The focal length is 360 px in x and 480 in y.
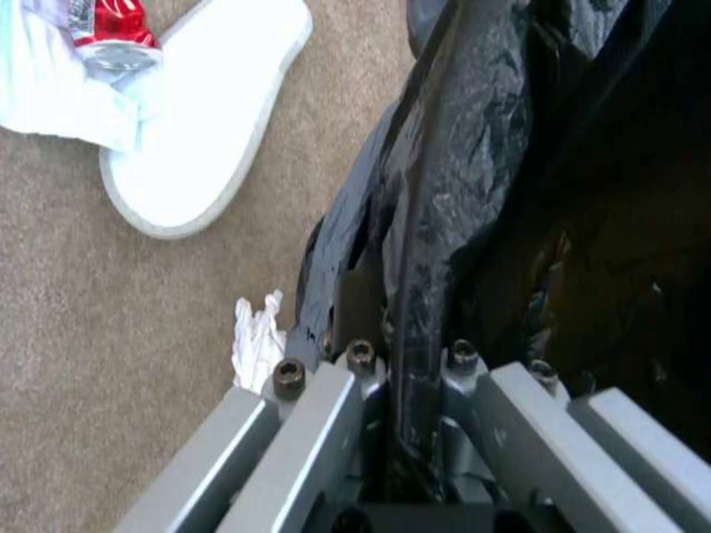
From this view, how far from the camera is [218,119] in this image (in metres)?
0.302

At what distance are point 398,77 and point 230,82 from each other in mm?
319

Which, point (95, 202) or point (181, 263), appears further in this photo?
point (181, 263)

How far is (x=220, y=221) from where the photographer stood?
345 millimetres

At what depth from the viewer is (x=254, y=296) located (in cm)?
36.5

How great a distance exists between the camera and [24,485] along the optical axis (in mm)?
239

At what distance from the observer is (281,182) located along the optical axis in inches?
15.60

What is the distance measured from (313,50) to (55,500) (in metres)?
0.407

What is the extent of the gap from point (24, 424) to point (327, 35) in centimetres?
41.8

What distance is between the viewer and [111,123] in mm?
261

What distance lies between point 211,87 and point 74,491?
0.828 ft

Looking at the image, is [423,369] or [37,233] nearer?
[423,369]

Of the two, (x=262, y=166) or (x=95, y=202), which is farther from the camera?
(x=262, y=166)

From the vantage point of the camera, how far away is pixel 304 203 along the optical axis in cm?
41.7

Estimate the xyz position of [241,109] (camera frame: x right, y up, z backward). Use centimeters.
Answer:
(-10.0, 10.3, -31.5)

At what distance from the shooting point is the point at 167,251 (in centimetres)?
31.0

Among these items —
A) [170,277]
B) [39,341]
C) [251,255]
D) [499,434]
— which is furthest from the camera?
[251,255]

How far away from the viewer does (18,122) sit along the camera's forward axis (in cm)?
23.6

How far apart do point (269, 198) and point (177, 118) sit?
0.117 metres

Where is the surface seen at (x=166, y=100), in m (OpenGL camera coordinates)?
(-0.149, 0.099, -0.282)

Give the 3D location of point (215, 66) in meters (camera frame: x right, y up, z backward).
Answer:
(-0.119, 0.129, -0.305)

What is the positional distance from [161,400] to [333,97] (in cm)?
32.3

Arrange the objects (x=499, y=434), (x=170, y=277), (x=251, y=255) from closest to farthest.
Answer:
(x=499, y=434), (x=170, y=277), (x=251, y=255)
